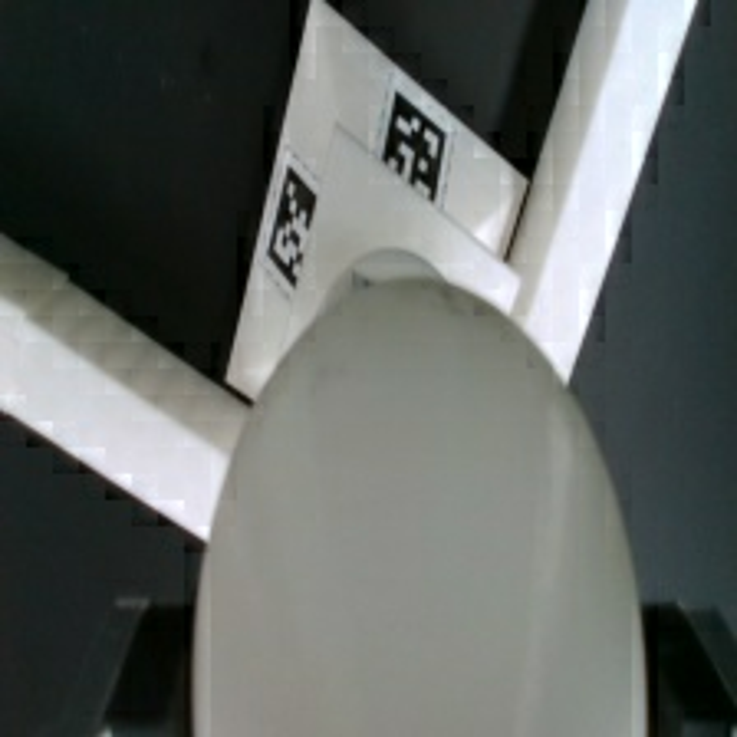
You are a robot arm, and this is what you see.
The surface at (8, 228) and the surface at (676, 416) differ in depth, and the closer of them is the surface at (8, 228).
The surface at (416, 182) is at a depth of 17.5 cm.
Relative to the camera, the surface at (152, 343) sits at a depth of 18.2 cm.
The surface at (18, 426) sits 20.0 cm from the camera.
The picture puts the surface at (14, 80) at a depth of 17.9 cm.
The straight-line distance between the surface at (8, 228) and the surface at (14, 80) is 3.0 cm.
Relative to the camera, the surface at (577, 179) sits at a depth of 16.8 cm.
